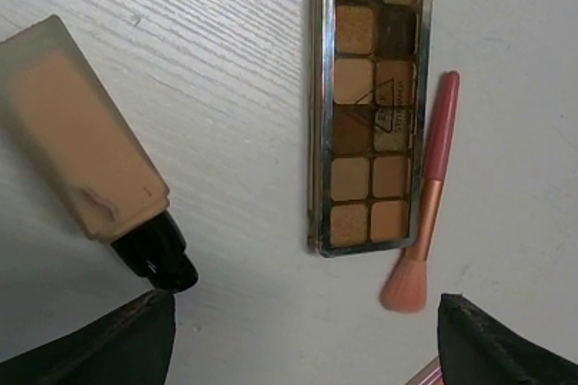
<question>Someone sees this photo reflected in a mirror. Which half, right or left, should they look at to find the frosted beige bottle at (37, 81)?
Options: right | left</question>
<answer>right</answer>
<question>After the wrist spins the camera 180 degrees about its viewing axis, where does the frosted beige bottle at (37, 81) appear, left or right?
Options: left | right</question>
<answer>right</answer>
